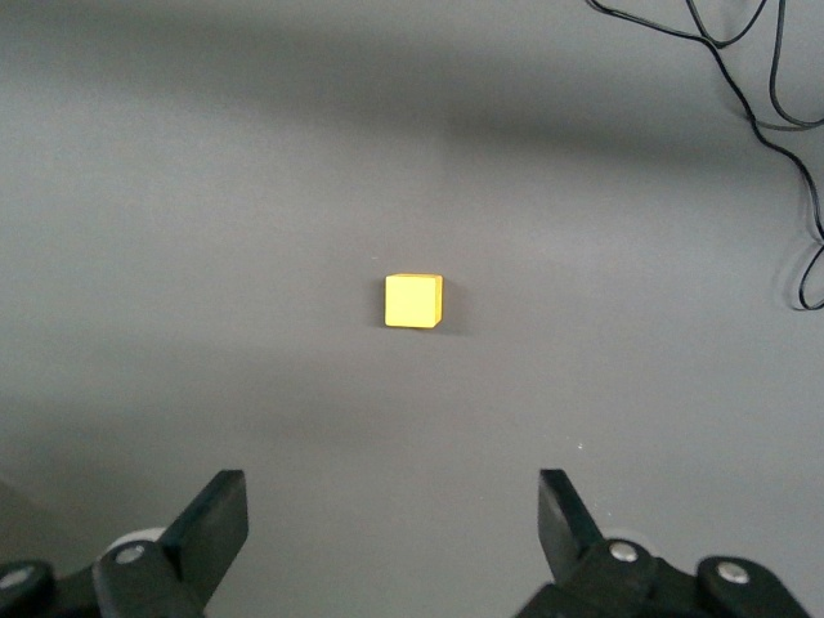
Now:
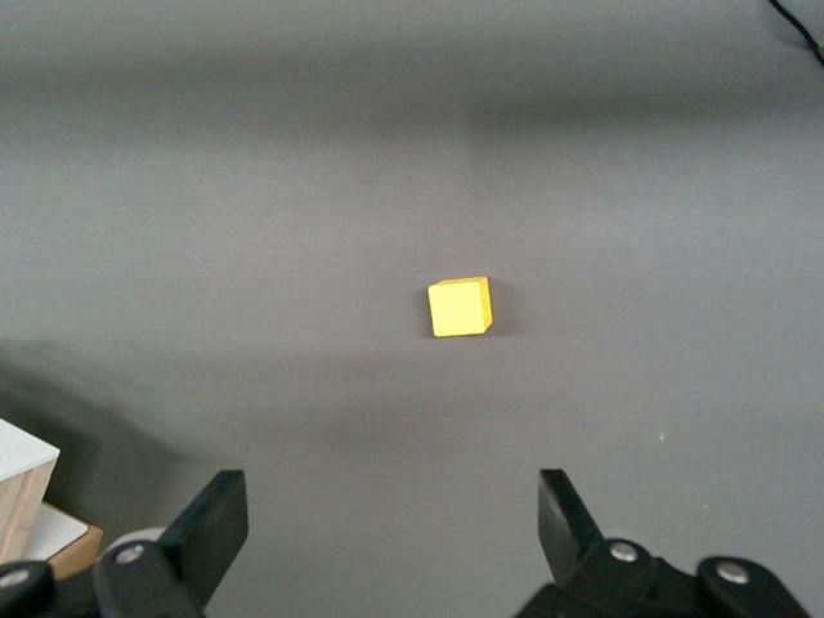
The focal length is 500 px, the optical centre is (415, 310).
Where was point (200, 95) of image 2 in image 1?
[181, 50]
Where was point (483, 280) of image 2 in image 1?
[439, 277]
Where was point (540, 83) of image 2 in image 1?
[517, 102]
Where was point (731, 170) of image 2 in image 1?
[672, 213]
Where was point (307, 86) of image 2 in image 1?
[293, 63]
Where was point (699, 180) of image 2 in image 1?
[644, 217]
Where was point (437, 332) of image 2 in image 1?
[388, 322]
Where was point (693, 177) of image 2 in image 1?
[639, 213]
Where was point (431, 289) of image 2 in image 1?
[389, 279]
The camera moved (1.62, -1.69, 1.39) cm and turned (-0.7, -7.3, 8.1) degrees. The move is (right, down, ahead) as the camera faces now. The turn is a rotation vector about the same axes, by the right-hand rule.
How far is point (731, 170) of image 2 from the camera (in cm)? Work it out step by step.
Match in image 1: (672, 213)
Lens distortion: small
With the camera's turn undone = (672, 213) rotated by (0.7, 7.3, -8.1) degrees = (741, 156)
Shift in y = 156 - 170 = -14 px
Pixels from centre = 156 - 310 = -154 px
Depth = (focal length * move down - pixels from centre * move ahead) / shift = (500 * (-1.69) - (-154) * 1.39) / (-14) = (-845 - (-214.06)) / (-14) = -630.94 / (-14) = 45.1 cm
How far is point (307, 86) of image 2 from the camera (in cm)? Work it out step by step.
Match in image 1: (293, 63)
Lens distortion: small
With the camera's turn undone = (293, 63) rotated by (0.7, 7.3, -8.1) degrees = (325, 77)
Shift in x = 325 - 307 = 18 px
Pixels from centre = 325 - 415 = -90 px
Depth = (focal length * move right - pixels from centre * move ahead) / shift = (500 * 1.62 - (-90) * 1.39) / 18 = (810 - (-125.1)) / 18 = 935.1 / 18 = 52.0 cm
